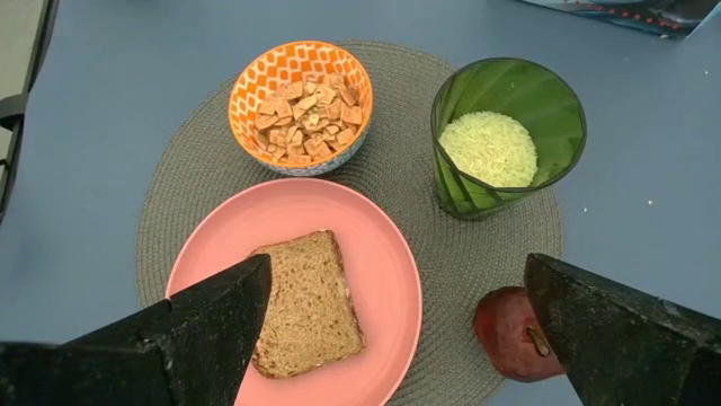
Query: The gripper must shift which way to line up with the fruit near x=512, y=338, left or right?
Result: The answer is right.
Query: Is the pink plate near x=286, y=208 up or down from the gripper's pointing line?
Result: To aim directly at the pink plate near x=286, y=208, the end effector must shift, in its own frame, down.
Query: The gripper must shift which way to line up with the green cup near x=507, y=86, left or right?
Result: The answer is right.
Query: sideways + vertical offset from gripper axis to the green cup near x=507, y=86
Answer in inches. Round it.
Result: To center the green cup near x=507, y=86 on the tool axis, the gripper moves 3 in to the right and 2 in up.
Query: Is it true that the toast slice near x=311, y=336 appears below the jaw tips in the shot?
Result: Yes.
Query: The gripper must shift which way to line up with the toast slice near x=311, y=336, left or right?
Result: The answer is left.
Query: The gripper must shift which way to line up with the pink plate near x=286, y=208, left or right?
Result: The answer is left.
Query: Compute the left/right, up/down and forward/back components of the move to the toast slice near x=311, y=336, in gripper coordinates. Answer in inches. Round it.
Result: It's 2 in to the left, 5 in down and 5 in forward.
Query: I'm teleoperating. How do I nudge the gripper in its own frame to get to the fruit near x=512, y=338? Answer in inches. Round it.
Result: In the end effector's own frame, reaching the fruit near x=512, y=338 takes a move of 3 in to the right, 4 in down and 3 in forward.
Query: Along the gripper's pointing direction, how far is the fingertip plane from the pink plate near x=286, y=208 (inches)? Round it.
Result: About 8 in along the axis.
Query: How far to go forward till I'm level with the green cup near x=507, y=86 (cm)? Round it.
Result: Roughly 16 cm ahead of the tips.
